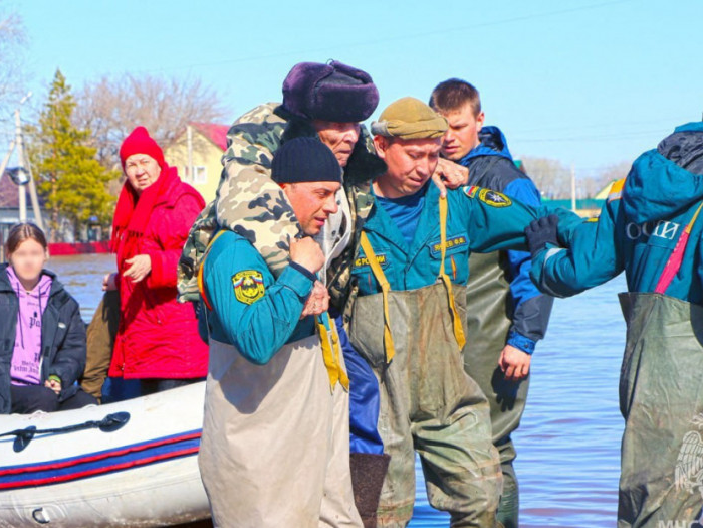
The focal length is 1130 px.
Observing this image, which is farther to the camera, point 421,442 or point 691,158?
point 421,442

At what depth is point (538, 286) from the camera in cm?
383

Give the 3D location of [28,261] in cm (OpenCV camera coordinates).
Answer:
(-159, -1, 561)

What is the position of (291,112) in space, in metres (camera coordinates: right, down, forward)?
(-0.19, -0.47, 3.54)

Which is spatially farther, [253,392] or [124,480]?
[124,480]

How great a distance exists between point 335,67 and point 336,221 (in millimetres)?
487

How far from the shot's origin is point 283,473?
3.23m

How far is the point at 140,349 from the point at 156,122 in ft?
189

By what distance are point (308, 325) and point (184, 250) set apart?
45 cm

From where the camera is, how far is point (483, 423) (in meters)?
4.13

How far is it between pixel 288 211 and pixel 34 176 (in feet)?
174

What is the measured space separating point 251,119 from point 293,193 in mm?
448

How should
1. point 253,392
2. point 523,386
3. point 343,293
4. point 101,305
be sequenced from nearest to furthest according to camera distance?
point 253,392
point 343,293
point 523,386
point 101,305

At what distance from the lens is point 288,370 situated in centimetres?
322

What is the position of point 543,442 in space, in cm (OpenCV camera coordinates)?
(127, 117, 742)

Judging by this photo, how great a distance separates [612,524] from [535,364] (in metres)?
5.92

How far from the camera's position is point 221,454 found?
322 centimetres

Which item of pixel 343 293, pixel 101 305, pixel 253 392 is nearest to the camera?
pixel 253 392

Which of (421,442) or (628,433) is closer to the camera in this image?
(628,433)

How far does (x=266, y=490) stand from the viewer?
3209 mm

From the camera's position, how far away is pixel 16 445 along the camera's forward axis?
5.04 m

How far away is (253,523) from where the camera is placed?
127 inches

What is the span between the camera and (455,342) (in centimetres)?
408
